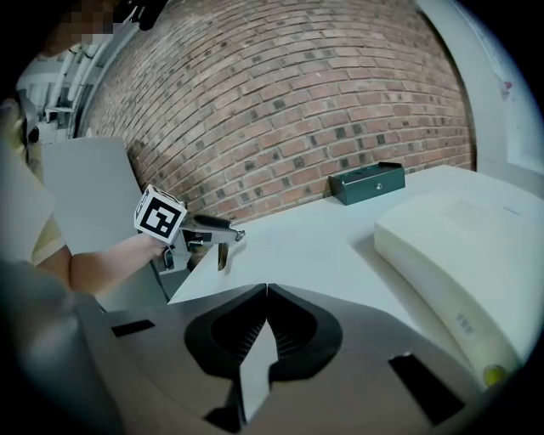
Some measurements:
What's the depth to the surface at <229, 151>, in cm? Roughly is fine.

48cm

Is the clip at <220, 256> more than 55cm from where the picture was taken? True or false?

false

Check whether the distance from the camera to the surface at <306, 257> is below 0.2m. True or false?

false

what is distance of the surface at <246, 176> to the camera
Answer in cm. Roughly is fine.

52cm

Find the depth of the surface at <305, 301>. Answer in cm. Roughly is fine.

7cm

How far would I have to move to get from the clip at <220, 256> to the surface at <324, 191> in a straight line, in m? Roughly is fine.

0.45m

